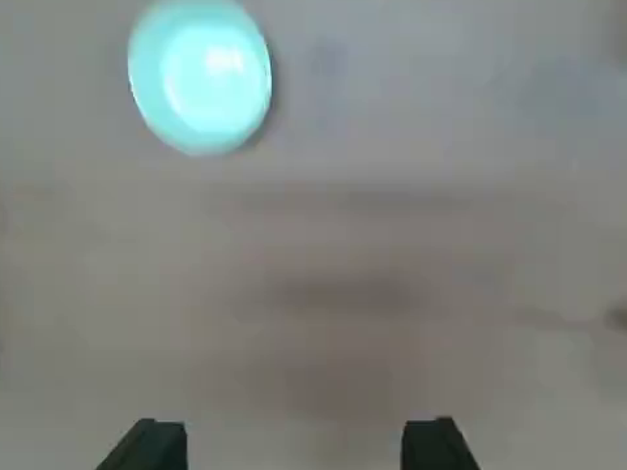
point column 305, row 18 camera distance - 46.1 centimeters
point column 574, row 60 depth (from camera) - 45.6 centimeters
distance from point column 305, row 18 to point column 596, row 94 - 27.4 centimeters
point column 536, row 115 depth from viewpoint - 46.9 centimeters
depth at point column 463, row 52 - 46.0 centimeters
